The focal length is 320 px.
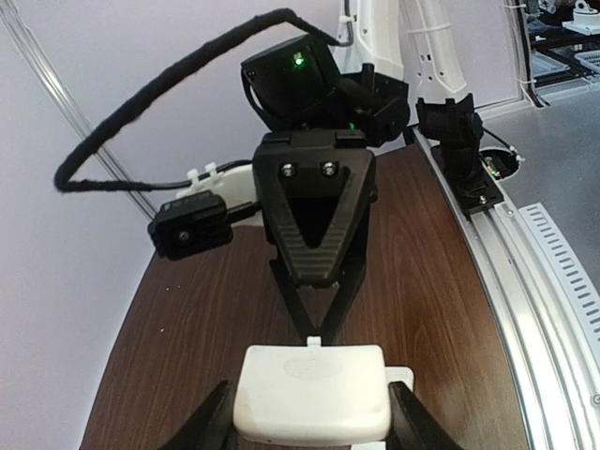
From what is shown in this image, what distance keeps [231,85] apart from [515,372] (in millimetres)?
699

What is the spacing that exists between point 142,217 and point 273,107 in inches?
29.95

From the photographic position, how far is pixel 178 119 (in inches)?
26.59

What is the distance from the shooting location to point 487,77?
0.553 metres

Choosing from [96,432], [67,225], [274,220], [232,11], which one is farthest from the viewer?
[67,225]

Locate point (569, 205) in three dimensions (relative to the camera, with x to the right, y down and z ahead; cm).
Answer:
(37.1, -4.0, 34.1)

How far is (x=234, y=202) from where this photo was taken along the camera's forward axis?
0.675ft

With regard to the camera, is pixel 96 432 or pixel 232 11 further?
pixel 232 11

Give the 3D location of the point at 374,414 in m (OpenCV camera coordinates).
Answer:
(0.019, 0.053, 0.081)

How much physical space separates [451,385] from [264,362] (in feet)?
0.866

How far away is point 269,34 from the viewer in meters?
0.534

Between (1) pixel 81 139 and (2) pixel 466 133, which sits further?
(1) pixel 81 139

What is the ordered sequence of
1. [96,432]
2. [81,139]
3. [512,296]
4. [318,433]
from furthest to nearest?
[81,139], [96,432], [512,296], [318,433]

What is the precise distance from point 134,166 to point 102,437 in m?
0.670

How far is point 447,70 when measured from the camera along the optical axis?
33.8 cm

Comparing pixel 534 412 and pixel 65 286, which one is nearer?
pixel 534 412

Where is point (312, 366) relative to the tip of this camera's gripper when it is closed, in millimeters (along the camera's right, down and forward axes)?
(0, -9, 6)

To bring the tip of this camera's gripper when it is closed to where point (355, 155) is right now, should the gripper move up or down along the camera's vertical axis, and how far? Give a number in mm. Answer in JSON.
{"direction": "up", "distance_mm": 94}

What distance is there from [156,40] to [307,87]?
559 mm

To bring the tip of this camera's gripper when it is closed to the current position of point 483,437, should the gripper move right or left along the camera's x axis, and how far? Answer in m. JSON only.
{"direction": "right", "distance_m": 0.165}

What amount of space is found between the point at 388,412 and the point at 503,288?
319 mm

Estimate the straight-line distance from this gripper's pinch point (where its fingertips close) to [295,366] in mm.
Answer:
12

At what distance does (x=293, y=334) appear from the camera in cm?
41.3

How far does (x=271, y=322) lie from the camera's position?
1.458 feet

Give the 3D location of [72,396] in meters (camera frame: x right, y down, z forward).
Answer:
(-0.482, 0.331, 0.465)

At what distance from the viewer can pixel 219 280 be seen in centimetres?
56.8

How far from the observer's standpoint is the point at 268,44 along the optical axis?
1.804 feet
